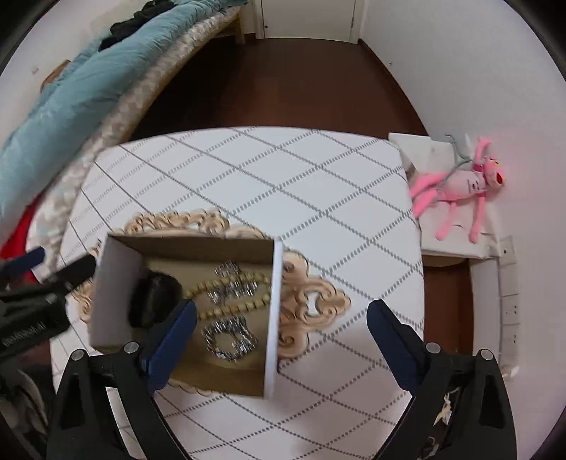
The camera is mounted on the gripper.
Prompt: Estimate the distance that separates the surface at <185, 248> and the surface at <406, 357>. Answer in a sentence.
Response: It comes to 19.1 centimetres.

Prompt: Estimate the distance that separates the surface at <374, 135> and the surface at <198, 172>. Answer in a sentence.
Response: It comes to 91.7 centimetres.

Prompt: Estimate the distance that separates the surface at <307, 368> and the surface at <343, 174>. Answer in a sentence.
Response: It comes to 22.8 centimetres.

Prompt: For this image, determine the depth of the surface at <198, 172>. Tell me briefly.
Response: Roughly 26.9 centimetres.

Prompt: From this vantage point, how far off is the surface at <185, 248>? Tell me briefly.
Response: Roughly 19.1 centimetres from the viewpoint.

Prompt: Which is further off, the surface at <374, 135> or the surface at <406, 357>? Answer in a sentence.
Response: The surface at <374, 135> lies farther out.

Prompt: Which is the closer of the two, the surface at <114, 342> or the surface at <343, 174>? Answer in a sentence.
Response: It looks like the surface at <114, 342> is nearer.

